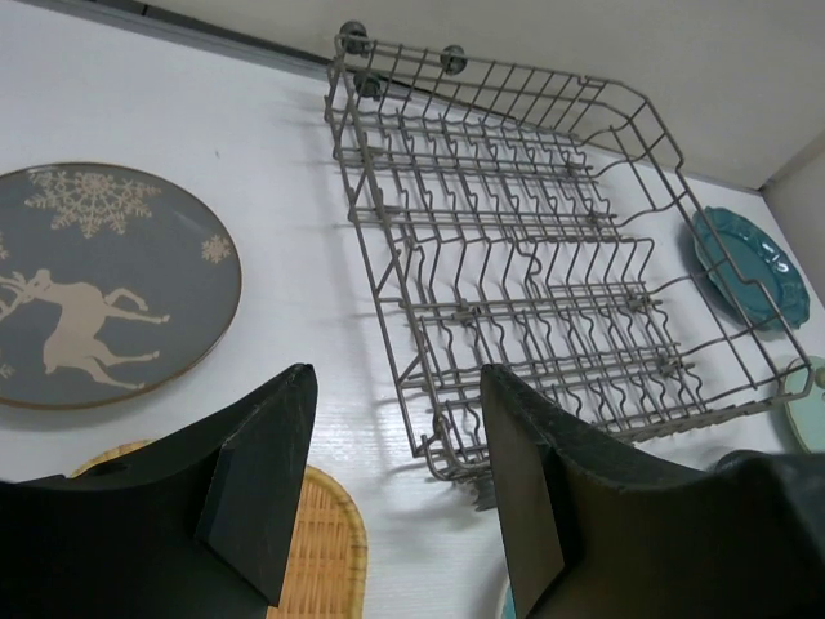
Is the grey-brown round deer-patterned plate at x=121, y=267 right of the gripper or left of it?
Left, judging by the image.
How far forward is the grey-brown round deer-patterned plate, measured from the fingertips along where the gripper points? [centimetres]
The grey-brown round deer-patterned plate is 19.5 centimetres ahead.
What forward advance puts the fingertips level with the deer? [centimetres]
The deer: 12.1 centimetres.
